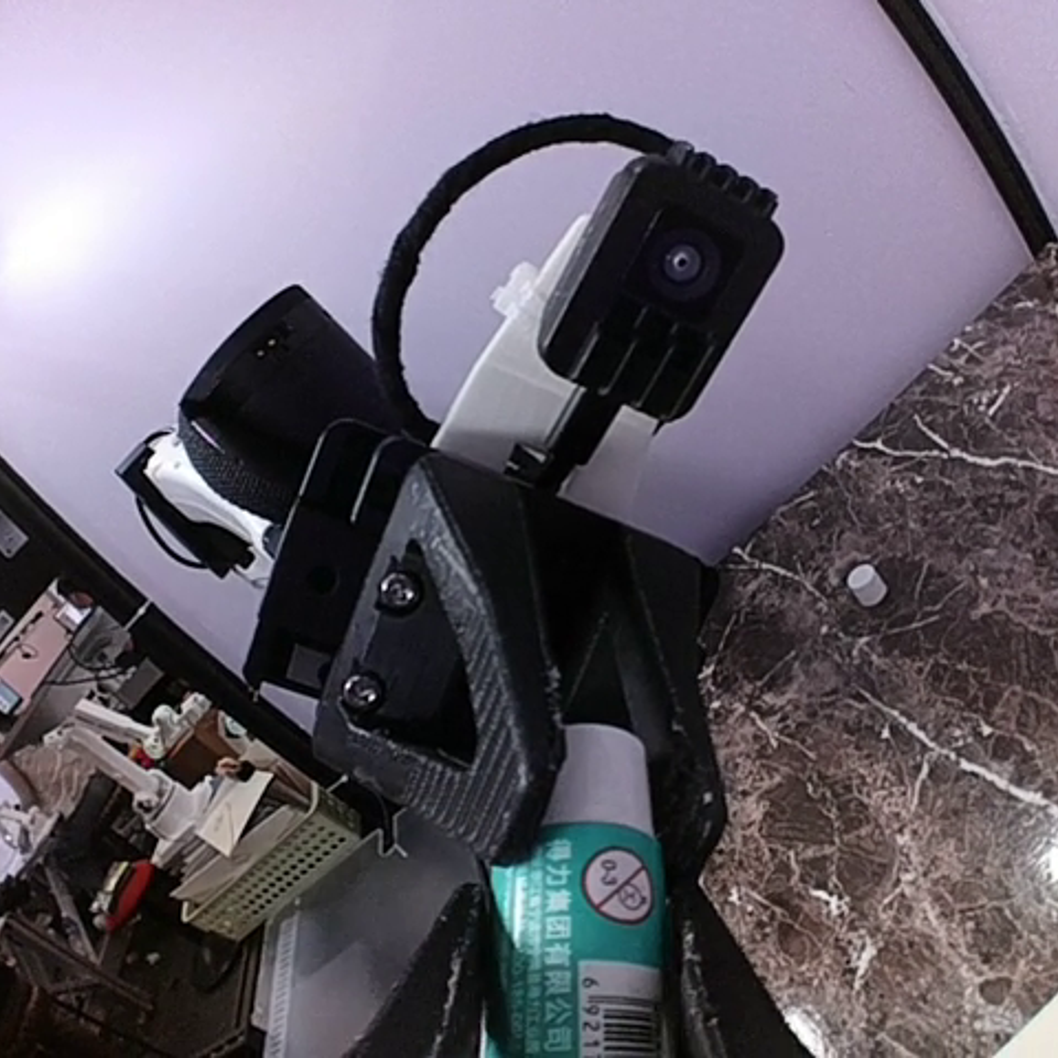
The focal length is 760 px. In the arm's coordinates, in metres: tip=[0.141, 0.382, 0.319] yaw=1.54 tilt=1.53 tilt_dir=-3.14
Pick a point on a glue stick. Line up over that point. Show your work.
Glue stick: pixel (583, 904)
Going straight down, the gripper lands at: (577, 913)
Error right in the picture ≈ 0.010 m
Error up in the picture ≈ -0.008 m
Picture right, in the arm's axes = (cos(yaw), sin(yaw)) = (cos(1.54), sin(1.54)) = (0.031, 1.000)
Picture up, in the arm's axes = (-sin(yaw), cos(yaw)) = (-1.000, 0.031)
Move = error right × picture right + error up × picture up = 0.010 × (0.031, 1.000) + (-0.008) × (-1.000, 0.031) = (0.008, 0.010) m
New position = tip + move = (0.141, 0.382) + (0.008, 0.010) = (0.149, 0.392) m
Length of the move = √(0.008² + 0.010²) = 0.013 m
Lined up to begin with (within 0.02 m)? 0.013 < 0.02, so yes
